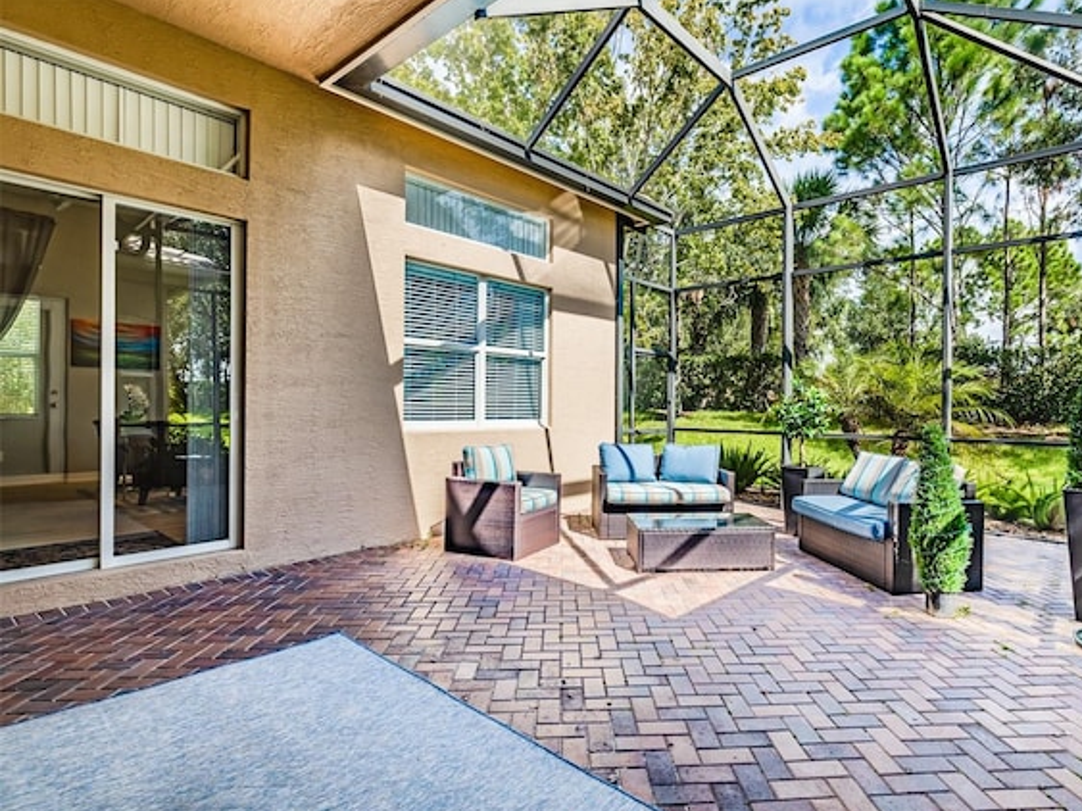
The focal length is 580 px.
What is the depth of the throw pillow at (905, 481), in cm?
486.3
